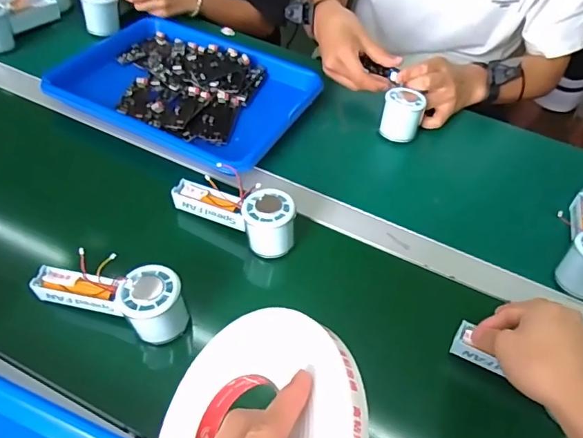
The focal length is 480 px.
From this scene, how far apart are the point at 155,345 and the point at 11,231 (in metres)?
0.897

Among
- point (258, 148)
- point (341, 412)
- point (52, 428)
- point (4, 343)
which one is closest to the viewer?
point (341, 412)

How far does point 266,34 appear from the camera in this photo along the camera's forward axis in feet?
3.321

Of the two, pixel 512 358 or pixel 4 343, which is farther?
pixel 4 343

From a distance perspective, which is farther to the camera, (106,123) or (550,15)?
(550,15)

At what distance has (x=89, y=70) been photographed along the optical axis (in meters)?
0.744

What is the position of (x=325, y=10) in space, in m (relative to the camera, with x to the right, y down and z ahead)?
(0.053, -0.324, 0.766)

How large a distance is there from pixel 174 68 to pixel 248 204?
1.094 feet

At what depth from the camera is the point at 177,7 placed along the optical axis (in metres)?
0.855

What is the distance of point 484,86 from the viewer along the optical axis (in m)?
0.763

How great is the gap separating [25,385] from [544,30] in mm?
928

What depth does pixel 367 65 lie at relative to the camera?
29.93 inches

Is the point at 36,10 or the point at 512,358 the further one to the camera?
the point at 36,10

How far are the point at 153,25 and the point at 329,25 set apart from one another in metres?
0.305

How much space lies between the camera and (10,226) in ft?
3.901

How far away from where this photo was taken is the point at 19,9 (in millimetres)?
807

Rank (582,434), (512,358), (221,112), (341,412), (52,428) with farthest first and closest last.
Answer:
(221,112), (52,428), (512,358), (582,434), (341,412)

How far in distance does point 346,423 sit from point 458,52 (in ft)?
2.868

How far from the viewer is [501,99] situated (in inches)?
32.16

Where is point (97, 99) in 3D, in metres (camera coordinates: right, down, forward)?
(-0.271, -0.167, 0.691)

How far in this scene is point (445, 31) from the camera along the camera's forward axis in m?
0.907

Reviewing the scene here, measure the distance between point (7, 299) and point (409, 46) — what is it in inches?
49.77

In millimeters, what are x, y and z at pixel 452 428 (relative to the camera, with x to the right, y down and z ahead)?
(175, 227, 503)
